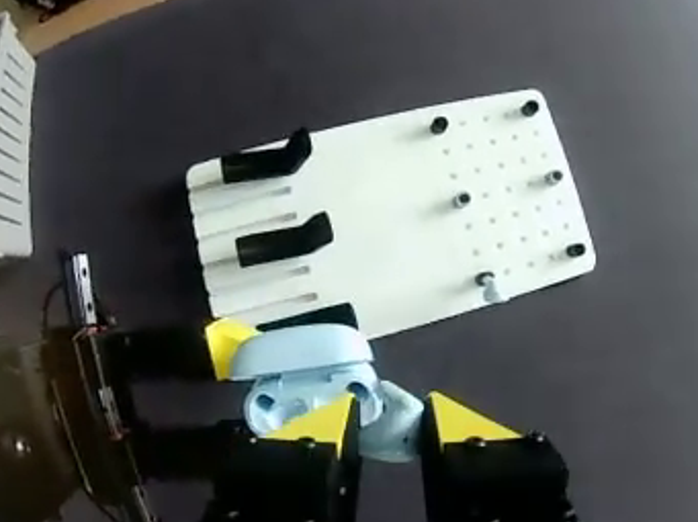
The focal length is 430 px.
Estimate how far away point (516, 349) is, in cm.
32.2
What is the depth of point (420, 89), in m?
0.339
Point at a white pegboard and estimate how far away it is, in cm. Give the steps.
Pixel: (404, 258)
Endpoints: (362, 123), (415, 325)
Span in the image = √((415 - 362)² + (325 - 123)²) = 209 px
Actual span ≈ 15.7 cm
Distance = focal length · actual span / span in the image = 430 · 15.7 / 209 = 32.3 cm
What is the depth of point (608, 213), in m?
0.344
